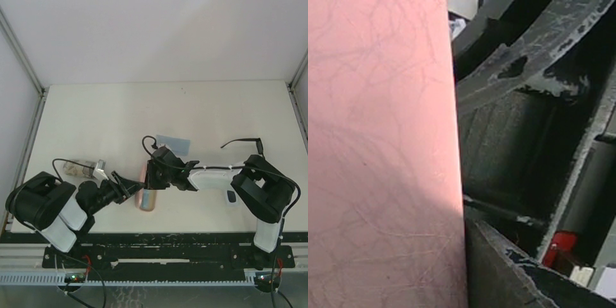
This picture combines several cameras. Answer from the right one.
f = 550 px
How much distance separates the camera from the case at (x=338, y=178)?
13 cm
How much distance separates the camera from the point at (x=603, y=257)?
17 cm
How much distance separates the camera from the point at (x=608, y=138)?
16 cm
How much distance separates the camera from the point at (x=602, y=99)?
16 cm
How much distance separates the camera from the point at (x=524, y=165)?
17 cm
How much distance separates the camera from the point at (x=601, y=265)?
17 cm
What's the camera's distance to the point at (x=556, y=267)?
17 cm
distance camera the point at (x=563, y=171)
16 cm
